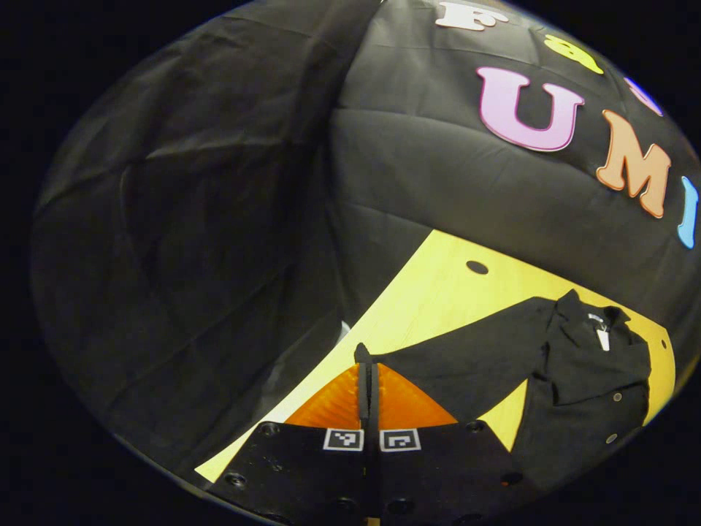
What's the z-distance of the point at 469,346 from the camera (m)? Roughly 0.241 m.
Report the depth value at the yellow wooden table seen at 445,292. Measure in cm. Estimated at 34.1 cm.
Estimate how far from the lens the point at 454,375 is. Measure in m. 0.205 m.
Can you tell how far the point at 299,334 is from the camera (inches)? 29.0 in from the camera.
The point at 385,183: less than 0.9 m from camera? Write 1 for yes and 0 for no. 1
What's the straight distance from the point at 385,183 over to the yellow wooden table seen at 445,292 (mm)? 440 mm
